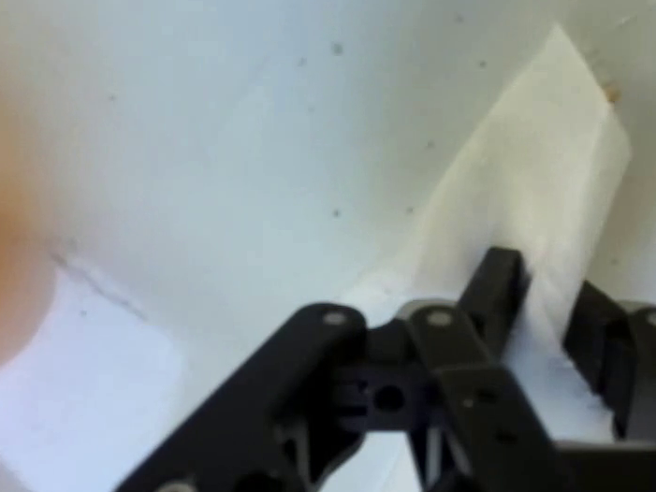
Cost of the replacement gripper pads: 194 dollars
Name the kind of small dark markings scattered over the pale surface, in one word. Specks
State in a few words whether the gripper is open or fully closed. Partly open
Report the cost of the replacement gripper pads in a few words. 194 dollars
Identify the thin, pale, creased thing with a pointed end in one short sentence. It is a piece of white tissue or thin cloth.
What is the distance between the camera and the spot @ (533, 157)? It's roughly 0.150 m from the lens.
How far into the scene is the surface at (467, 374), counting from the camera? Close to 0.102 m.
